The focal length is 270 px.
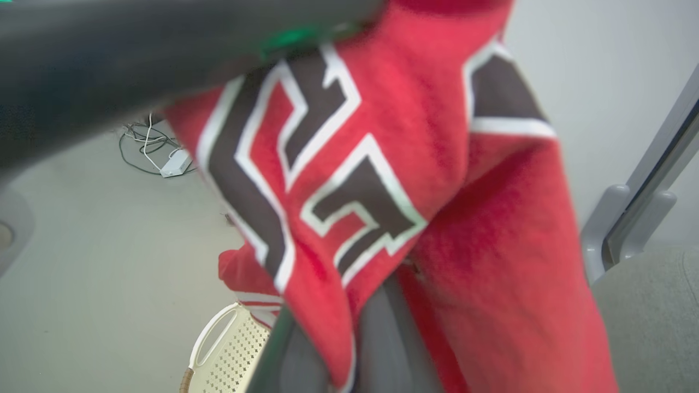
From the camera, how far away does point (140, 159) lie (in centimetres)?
126.7

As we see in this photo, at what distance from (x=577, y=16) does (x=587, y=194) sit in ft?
1.143

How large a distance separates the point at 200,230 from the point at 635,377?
3.207 feet

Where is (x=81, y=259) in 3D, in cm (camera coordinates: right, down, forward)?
(-82.6, 20.1, 79.9)

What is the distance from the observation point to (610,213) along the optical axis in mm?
542

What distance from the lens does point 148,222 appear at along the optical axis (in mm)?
907

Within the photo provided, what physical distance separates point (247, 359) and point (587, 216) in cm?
77.4

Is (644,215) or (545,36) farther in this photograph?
(644,215)

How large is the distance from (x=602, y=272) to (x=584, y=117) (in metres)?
0.336

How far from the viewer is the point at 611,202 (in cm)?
52.8

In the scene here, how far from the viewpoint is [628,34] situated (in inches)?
14.80

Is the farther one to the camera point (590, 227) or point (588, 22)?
point (590, 227)

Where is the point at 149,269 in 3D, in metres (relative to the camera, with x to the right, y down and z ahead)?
(-0.560, 0.213, 0.746)

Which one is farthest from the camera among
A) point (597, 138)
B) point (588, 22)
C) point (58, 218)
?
point (58, 218)

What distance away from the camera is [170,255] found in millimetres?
781

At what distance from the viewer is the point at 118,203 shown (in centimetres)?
101.2

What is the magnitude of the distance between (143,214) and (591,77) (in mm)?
1278

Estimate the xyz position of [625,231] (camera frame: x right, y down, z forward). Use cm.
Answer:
(60.2, 7.9, 55.1)

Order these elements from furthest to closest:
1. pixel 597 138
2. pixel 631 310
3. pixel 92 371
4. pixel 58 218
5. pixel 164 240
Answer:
pixel 58 218 → pixel 164 240 → pixel 92 371 → pixel 597 138 → pixel 631 310

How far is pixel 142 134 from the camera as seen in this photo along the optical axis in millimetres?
1485

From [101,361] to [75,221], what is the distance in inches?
26.06

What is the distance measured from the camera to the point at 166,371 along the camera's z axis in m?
0.534
